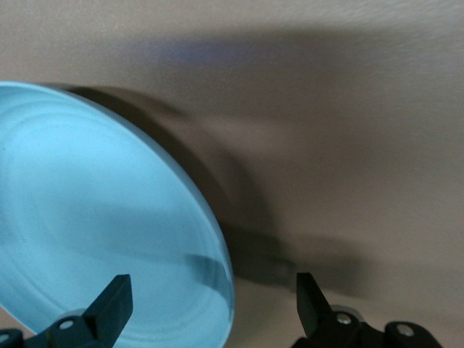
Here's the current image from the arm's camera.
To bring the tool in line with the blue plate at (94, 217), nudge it left.
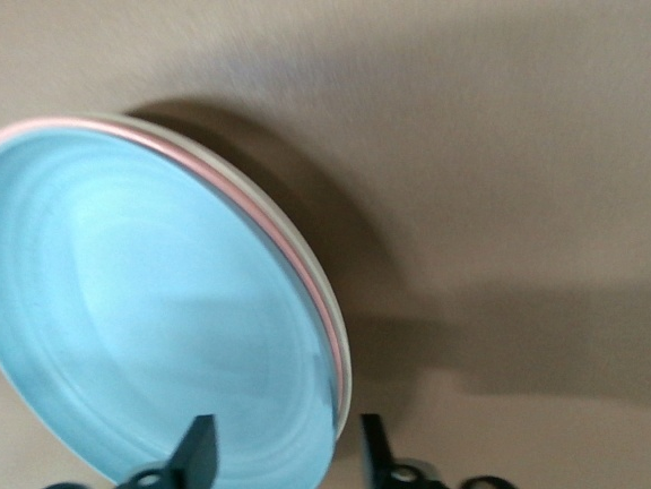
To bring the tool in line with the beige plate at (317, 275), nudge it right.
